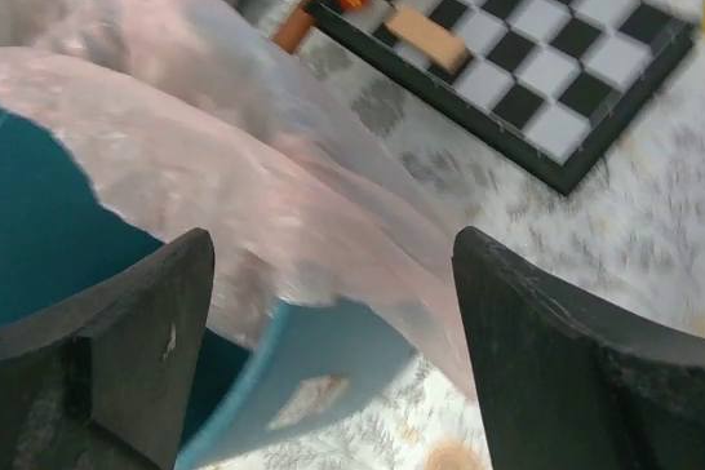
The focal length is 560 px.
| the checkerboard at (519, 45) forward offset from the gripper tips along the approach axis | 28.9 centimeters |
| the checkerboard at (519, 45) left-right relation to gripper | right |
